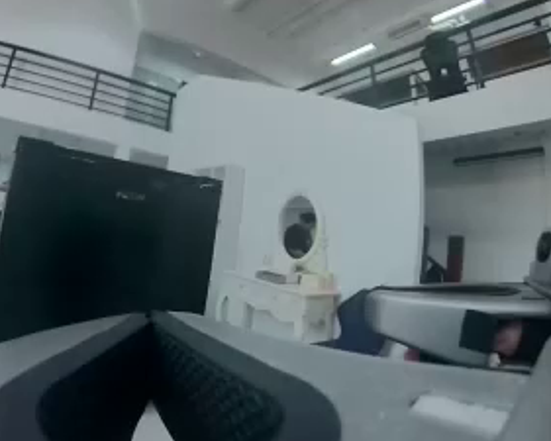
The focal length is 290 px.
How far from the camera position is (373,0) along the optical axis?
5.225 meters

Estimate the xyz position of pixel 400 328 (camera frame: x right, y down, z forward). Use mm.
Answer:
(66, 55, 161)

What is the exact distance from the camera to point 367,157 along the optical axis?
2.505 metres

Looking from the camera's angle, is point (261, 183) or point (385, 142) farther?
point (261, 183)

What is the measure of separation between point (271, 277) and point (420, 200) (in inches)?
52.80

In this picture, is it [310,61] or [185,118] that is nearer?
[185,118]

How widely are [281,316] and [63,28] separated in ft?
16.748

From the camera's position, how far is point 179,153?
442.5cm

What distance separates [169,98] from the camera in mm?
4778

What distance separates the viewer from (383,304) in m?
0.175

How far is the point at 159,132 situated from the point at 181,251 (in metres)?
4.766

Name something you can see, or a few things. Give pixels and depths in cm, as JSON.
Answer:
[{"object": "fridge", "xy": [104, 240], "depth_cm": 44.7}]

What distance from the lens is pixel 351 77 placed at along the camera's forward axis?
14.280 ft

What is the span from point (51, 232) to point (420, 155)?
2417 mm

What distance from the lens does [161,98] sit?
15.351ft

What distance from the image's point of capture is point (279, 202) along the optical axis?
305.6 centimetres

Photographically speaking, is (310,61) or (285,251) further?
(310,61)

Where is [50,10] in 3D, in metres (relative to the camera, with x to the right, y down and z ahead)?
(-3.344, -3.382, 2.996)
